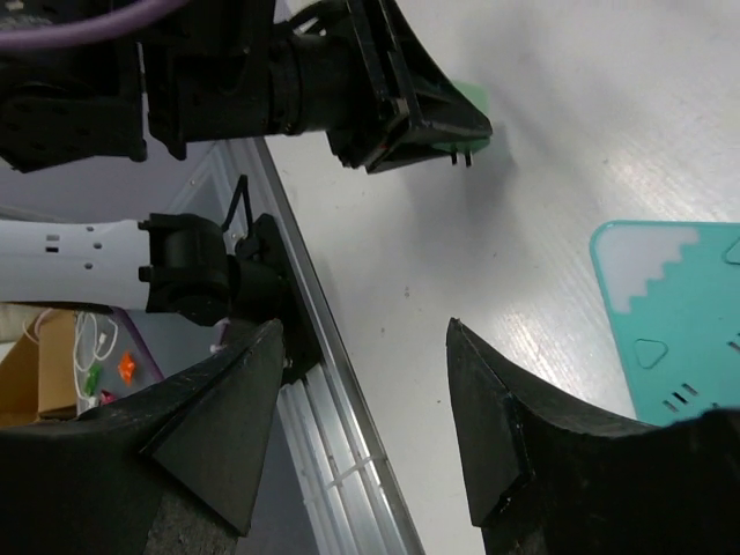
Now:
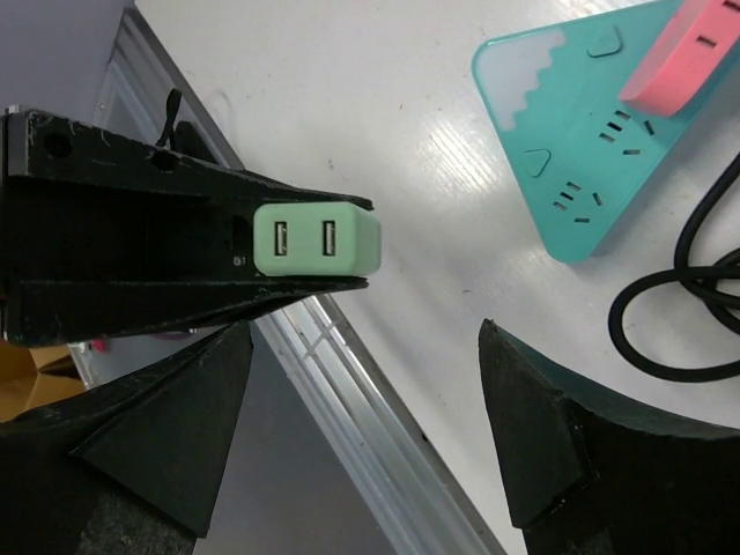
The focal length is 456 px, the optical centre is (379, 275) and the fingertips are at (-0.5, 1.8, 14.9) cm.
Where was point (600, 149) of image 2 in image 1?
[727, 358]
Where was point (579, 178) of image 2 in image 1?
[698, 382]
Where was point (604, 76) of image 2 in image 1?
[739, 285]
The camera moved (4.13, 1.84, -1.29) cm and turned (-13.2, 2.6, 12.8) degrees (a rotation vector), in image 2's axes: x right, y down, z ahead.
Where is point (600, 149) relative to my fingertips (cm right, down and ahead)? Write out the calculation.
Match in image 1: (727, 358)
Lens distortion: small
With the camera's turn undone = (727, 358) rotated by (13.2, -2.6, -12.8) degrees = (695, 177)
Parallax in x = 695 − 600 = 95 px
Pixels from centre = 695 − 379 = 316 px
Depth = (focal length × move right − pixels from centre × move ahead) ÷ parallax = (456 × 4.13 − 316 × (-1.29)) ÷ 95 = (1883.28 − (-407.64)) ÷ 95 = 2290.92 ÷ 95 = 24.1 cm
Right of the camera = (x − centre x) × depth ÷ focal length = (600 − 379) × 24.1 ÷ 456 = 11.7 cm
Down from the camera = (y − centre y) × depth ÷ focal length = (149 − 275) × 24.1 ÷ 456 = -6.7 cm
From the fingertips = (right, down, depth) − fingertips = (11.7, -6.7, 24.1) − (-0.5, 1.8, 14.9) = (12.2, -8.5, 9.2) cm
Would the fingertips close on that exact spot? no
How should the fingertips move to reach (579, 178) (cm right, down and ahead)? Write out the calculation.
Match in image 1: (698, 382)
Lens distortion: small
With the camera's turn undone = (698, 382) rotated by (13.2, -2.6, -12.8) degrees = (669, 207)
Parallax in x = 669 − 579 = 90 px
Pixels from centre = 669 − 379 = 290 px
Depth = (focal length × move right − pixels from centre × move ahead) ÷ parallax = (456 × 4.13 − 290 × (-1.29)) ÷ 90 = (1883.28 − (-374.1)) ÷ 90 = 2257.38 ÷ 90 = 25.1 cm
Right of the camera = (x − centre x) × depth ÷ focal length = (579 − 379) × 25.1 ÷ 456 = 11.0 cm
Down from the camera = (y − centre y) × depth ÷ focal length = (178 − 275) × 25.1 ÷ 456 = -5.3 cm
From the fingertips = (right, down, depth) − fingertips = (11.0, -5.3, 25.1) − (-0.5, 1.8, 14.9) = (11.5, -7.1, 10.2) cm
Would the fingertips close on that exact spot? no
